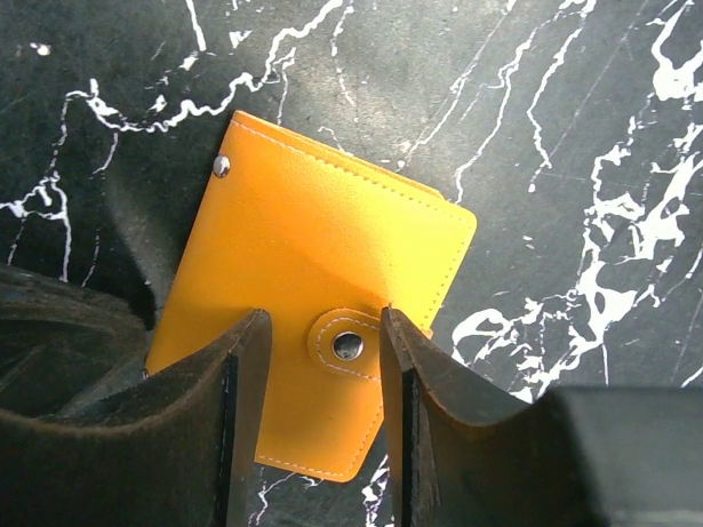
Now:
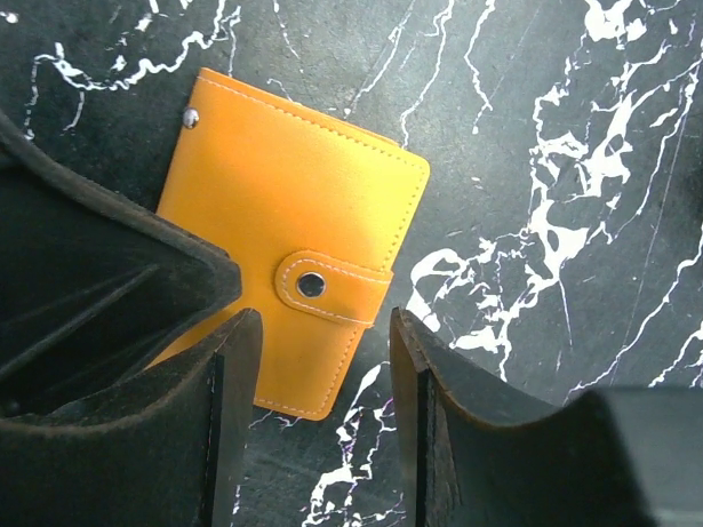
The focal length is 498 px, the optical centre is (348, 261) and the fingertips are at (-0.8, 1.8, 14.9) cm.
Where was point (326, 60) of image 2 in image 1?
[383, 109]
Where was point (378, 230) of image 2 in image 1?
[419, 287]
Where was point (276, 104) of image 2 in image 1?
[316, 154]
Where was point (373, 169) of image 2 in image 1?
[417, 223]
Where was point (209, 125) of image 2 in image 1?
[241, 173]
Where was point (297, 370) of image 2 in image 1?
[324, 432]
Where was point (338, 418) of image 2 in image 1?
[365, 479]
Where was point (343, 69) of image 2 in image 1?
[400, 119]
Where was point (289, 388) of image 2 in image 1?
[315, 450]
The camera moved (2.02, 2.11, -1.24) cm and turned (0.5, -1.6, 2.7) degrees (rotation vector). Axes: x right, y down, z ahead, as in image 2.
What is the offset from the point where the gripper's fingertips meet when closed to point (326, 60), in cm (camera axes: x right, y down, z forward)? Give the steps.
In image 1: (383, 109)
Lens distortion: small
With the camera's turn undone = (383, 109) rotated by (-0.5, 1.6, -2.7) degrees = (390, 112)
Parallax in x = 390 - 326 = 64 px
Pixels from centre = 390 - 348 = 42 px
Depth = (focal length · move right - pixels from centre · move ahead) / parallax = (498 · 2.02 - 42 · (-1.24)) / 64 = (1005.96 - (-52.08)) / 64 = 1058.04 / 64 = 16.5 cm
Right of the camera = (x - centre x) · depth / focal length = (326 - 348) · 16.5 / 498 = -0.7 cm
Down from the camera = (y - centre y) · depth / focal length = (60 - 261) · 16.5 / 498 = -6.7 cm
From the fingertips = (right, down, depth) - fingertips = (-0.7, -6.7, 16.5) - (-0.8, 1.8, 14.9) = (0.1, -8.5, 1.6) cm
Is that point where the fingertips would close? no
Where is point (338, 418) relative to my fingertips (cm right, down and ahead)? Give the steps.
In image 1: (365, 479)
Lens distortion: small
With the camera's turn undone = (365, 479) rotated by (-0.5, 1.6, -2.7) degrees = (389, 483)
Parallax in y = 483 - 418 = 65 px
Pixels from centre = 483 - 261 = 222 px
Depth = (focal length · move down - pixels from centre · move ahead) / parallax = (498 · 2.11 - 222 · (-1.24)) / 65 = (1050.78 - (-275.28)) / 65 = 1326.06 / 65 = 20.4 cm
Right of the camera = (x - centre x) · depth / focal length = (338 - 348) · 20.4 / 498 = -0.4 cm
Down from the camera = (y - centre y) · depth / focal length = (418 - 261) · 20.4 / 498 = 6.4 cm
From the fingertips = (right, down, depth) - fingertips = (-0.4, 6.4, 20.4) - (-0.8, 1.8, 14.9) = (0.4, 4.6, 5.5) cm
Is that point where the fingertips would close? no
